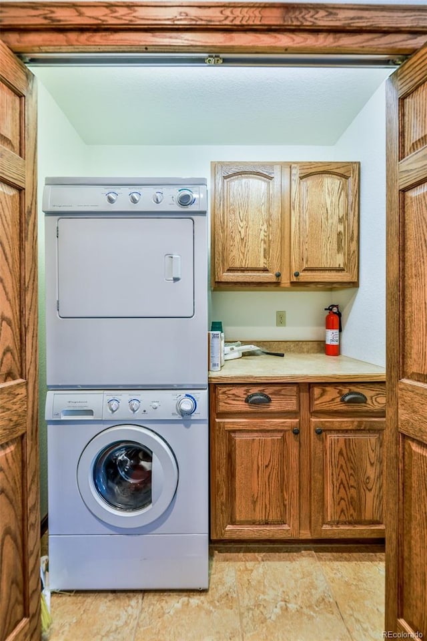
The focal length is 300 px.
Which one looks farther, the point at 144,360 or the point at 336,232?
the point at 336,232

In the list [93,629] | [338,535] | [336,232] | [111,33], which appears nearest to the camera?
[111,33]

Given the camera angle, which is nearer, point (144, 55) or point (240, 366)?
point (144, 55)

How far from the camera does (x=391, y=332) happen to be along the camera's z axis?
1046 mm

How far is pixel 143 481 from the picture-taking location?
1477 mm

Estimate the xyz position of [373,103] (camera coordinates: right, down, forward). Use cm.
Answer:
(92, -126, 176)

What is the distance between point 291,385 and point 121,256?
105 centimetres

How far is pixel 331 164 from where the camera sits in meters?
1.93

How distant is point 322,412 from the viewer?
158 cm

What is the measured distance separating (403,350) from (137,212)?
3.89 feet

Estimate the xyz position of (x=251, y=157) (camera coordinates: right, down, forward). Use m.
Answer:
(0.28, -1.21, 2.26)

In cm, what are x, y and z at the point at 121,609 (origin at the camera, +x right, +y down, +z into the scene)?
(-39, 124, 131)

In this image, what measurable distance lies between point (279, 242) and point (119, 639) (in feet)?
6.80

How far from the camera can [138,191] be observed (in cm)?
135

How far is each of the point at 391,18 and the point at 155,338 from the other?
1368mm

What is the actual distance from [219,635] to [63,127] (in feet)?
9.02

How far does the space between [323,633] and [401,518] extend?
0.65 meters

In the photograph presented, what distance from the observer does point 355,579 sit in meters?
1.46

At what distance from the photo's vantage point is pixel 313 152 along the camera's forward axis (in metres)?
2.26

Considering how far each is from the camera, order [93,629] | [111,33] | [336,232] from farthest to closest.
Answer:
[336,232], [93,629], [111,33]

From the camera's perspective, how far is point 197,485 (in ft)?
4.52

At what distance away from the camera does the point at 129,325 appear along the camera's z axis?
4.49 feet

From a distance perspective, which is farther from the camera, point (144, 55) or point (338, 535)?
point (338, 535)
